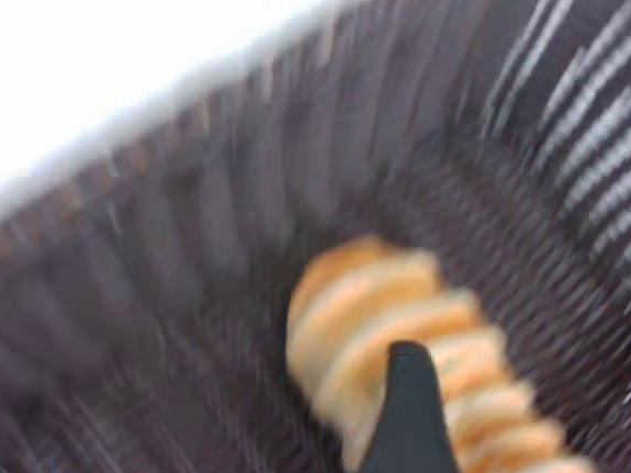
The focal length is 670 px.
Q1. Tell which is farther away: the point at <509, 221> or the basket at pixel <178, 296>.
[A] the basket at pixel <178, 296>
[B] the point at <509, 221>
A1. [B]

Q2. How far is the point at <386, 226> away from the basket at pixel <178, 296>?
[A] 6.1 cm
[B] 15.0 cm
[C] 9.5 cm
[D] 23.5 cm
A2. [C]

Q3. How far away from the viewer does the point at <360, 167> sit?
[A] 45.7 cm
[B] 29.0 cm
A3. [B]

